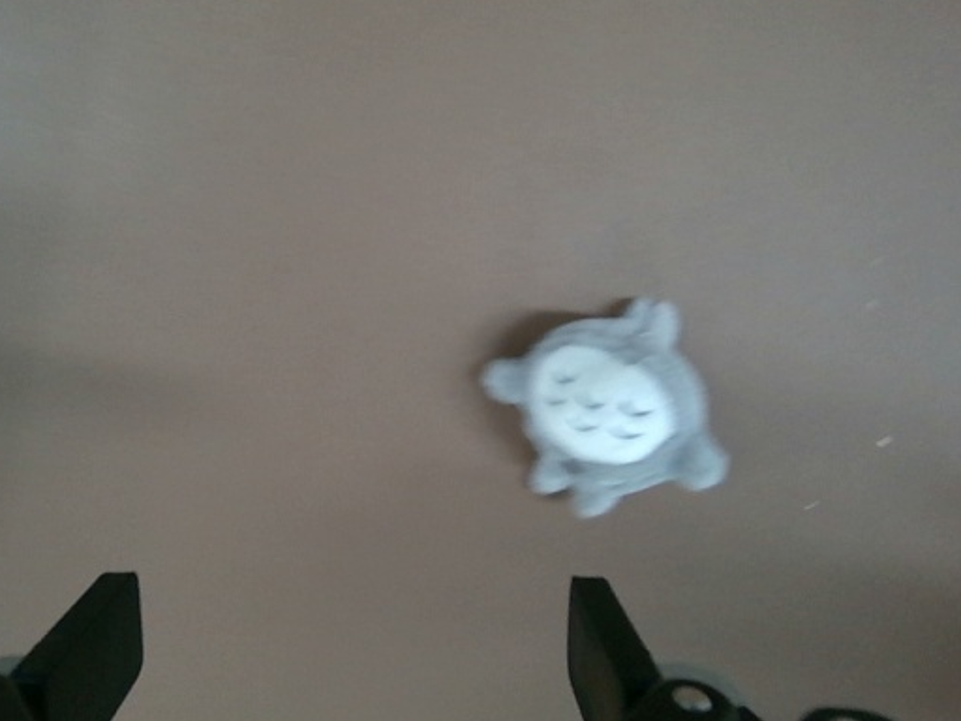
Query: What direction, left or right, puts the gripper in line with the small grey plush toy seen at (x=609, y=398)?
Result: right
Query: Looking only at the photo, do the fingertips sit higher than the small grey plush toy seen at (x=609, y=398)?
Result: no
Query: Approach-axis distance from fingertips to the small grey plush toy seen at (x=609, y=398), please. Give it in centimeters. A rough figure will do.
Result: 18cm
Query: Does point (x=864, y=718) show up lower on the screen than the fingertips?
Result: yes
